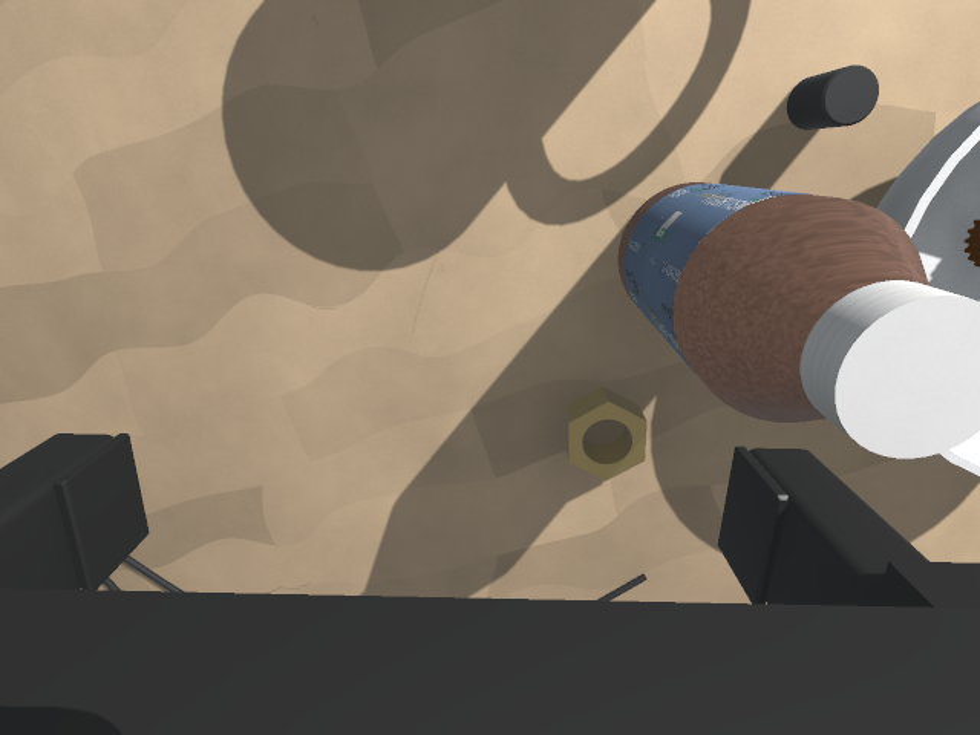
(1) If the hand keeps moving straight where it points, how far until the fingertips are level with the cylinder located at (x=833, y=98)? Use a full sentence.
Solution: For the fingertips to be even with the cylinder located at (x=833, y=98), the arm must advance 11.4 cm.
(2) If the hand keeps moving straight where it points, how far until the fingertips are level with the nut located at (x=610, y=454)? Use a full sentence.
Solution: For the fingertips to be even with the nut located at (x=610, y=454), the arm must advance 13.5 cm.
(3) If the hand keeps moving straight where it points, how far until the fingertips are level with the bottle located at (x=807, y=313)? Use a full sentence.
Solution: For the fingertips to be even with the bottle located at (x=807, y=313), the arm must advance 1.8 cm.
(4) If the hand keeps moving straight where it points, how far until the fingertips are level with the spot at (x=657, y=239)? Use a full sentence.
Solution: For the fingertips to be even with the spot at (x=657, y=239), the arm must advance 9.3 cm.
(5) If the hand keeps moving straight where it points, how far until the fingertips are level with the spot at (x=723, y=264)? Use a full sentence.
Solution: For the fingertips to be even with the spot at (x=723, y=264), the arm must advance 4.1 cm.
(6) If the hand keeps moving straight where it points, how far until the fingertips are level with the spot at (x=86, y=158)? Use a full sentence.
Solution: For the fingertips to be even with the spot at (x=86, y=158), the arm must advance 14.9 cm.
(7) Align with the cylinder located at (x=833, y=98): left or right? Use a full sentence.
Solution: Relative to the end effector, the cylinder located at (x=833, y=98) falls on the right.
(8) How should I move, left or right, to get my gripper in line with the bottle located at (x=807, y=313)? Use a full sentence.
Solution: Relative to my fingers, the bottle located at (x=807, y=313) is on my right.
